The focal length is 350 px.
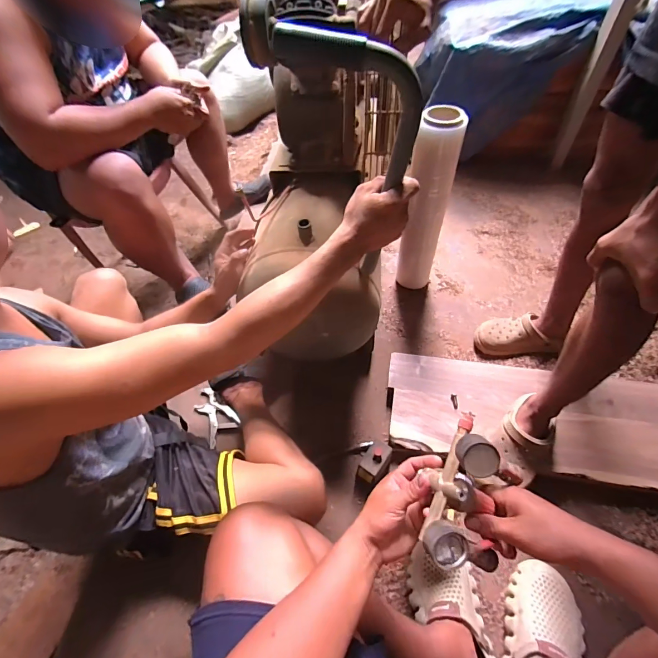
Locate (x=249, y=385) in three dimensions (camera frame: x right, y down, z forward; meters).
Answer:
(-0.213, 0.151, 0.932)

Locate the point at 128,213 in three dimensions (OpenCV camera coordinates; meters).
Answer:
(-0.497, -0.287, 0.865)

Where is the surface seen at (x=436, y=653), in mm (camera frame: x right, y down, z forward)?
(157, 476, 510)

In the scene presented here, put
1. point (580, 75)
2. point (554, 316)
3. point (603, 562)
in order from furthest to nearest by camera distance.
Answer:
point (580, 75) → point (554, 316) → point (603, 562)

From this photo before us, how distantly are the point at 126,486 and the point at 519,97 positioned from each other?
180.9cm

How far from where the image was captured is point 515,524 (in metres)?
0.39

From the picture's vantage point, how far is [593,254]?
1.563 feet

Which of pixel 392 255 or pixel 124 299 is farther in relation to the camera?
pixel 392 255

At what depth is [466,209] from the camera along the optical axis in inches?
57.51

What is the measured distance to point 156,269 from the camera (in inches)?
41.36

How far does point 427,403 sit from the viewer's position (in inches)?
34.67

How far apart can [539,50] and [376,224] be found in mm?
1289

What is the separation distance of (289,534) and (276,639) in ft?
0.52

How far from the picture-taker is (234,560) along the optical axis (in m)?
0.47

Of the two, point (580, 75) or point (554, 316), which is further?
point (580, 75)

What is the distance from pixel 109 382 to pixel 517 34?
167.0 centimetres

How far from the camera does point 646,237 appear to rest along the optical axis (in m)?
0.41

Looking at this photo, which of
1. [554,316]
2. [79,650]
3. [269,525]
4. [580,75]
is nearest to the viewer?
[269,525]

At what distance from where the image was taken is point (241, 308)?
0.47 m

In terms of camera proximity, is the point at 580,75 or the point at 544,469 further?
the point at 580,75

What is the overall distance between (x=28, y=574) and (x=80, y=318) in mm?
713

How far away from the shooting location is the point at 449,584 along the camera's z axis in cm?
62.6

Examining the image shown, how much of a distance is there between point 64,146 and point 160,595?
0.98 m
